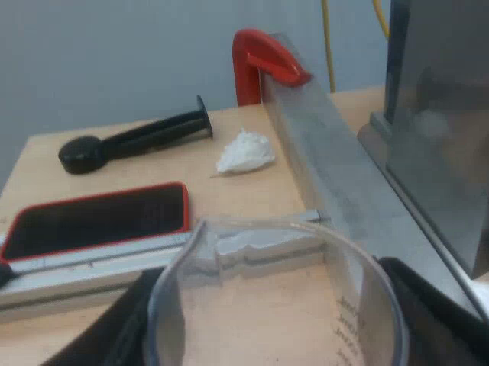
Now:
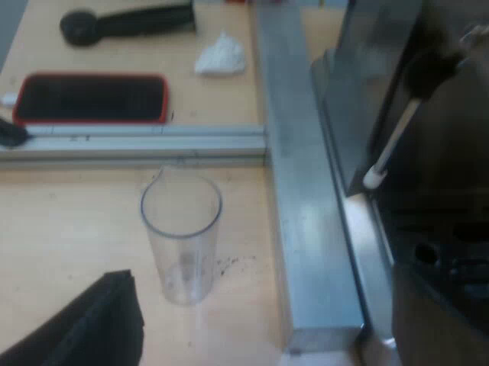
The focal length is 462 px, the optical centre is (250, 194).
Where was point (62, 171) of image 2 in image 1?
[60, 317]
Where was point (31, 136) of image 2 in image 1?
[18, 276]
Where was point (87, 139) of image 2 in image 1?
[90, 266]
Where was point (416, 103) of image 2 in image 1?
out of view
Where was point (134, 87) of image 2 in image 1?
[147, 199]
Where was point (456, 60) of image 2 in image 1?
out of view
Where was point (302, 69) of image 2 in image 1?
[347, 139]
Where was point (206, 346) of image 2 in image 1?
out of view
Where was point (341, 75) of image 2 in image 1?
[407, 122]
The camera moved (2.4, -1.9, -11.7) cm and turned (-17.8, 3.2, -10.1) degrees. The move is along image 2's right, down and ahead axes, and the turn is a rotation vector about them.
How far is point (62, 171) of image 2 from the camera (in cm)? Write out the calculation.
Same point in image 1: (60, 317)
Lens distortion: small
Without the rotation = (60, 317) rotated by (17.8, -3.2, 10.1) degrees = (27, 135)
Parallax in y = 135 - 171 = -36 px
Pixels from centre = 135 - 194 = -59 px
Depth = (focal length * move down - pixels from centre * move ahead) / parallax = (462 * (-1.9) - (-59) * (-11.7)) / (-36) = (-877.8 - 690.3) / (-36) = -1568.1 / (-36) = 43.6 cm
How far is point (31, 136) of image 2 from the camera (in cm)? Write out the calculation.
Same point in image 1: (18, 276)
Lens distortion: small
Without the rotation = (18, 276) rotated by (17.8, -3.2, 10.1) degrees = (-16, 86)
Parallax in y = 86 - 136 = -50 px
Pixels from centre = 86 - 194 = -108 px
Depth = (focal length * move down - pixels from centre * move ahead) / parallax = (462 * (-1.9) - (-108) * (-11.7)) / (-50) = (-877.8 - 1263.6) / (-50) = -2141.4 / (-50) = 42.8 cm
